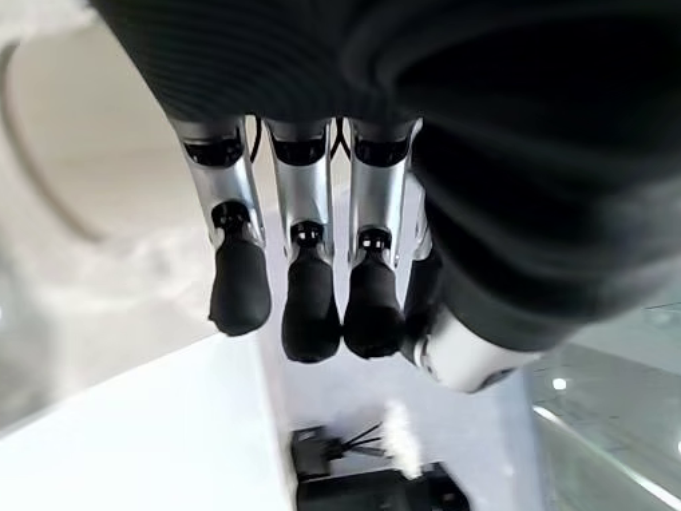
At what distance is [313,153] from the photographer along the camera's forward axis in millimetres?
131

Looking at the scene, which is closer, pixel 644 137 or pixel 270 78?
pixel 644 137

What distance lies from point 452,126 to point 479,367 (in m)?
0.07

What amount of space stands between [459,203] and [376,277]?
0.212 feet

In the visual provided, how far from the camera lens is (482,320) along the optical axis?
85 millimetres

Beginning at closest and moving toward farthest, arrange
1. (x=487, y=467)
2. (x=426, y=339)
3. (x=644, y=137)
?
1. (x=644, y=137)
2. (x=426, y=339)
3. (x=487, y=467)

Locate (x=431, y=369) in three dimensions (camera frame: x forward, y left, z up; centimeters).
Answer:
(11.8, -2.6, -3.4)

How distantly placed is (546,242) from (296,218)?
97 millimetres

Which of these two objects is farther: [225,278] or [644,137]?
[225,278]

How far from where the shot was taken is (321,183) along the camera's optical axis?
0.14 metres

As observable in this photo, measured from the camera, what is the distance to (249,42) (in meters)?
0.06

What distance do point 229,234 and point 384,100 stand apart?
0.07m

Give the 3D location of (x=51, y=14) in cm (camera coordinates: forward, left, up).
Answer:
(20.9, 13.9, 11.6)

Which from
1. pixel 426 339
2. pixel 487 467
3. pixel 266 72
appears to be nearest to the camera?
pixel 266 72

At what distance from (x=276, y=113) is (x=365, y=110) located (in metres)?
0.02

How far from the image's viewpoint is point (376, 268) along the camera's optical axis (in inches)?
5.25

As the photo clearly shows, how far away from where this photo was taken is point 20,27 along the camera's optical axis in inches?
7.43

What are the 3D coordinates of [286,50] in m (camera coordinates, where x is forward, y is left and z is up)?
(0.063, 0.008, 0.030)

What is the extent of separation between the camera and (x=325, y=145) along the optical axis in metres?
0.13

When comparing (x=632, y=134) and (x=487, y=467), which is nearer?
(x=632, y=134)

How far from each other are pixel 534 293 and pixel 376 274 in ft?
0.21

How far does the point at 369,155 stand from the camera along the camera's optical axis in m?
0.12

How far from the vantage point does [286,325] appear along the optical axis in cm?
13.0
